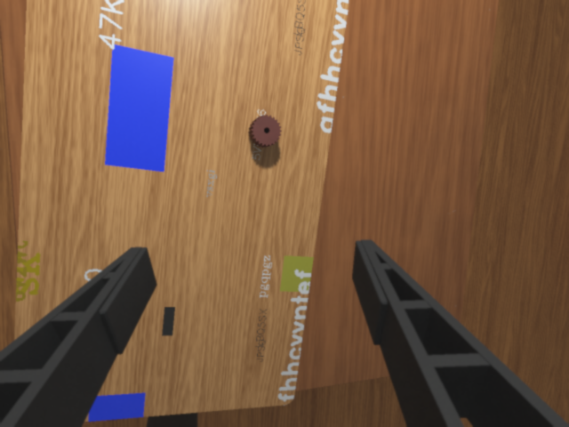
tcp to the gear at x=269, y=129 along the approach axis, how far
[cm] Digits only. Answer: 23.0
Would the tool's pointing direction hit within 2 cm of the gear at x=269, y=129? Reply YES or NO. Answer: YES.
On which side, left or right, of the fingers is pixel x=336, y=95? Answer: right
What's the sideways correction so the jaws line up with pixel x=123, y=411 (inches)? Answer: left by 6.3
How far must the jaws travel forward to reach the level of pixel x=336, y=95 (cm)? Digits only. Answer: 28.4
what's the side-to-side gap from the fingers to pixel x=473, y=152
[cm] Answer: right by 26.7
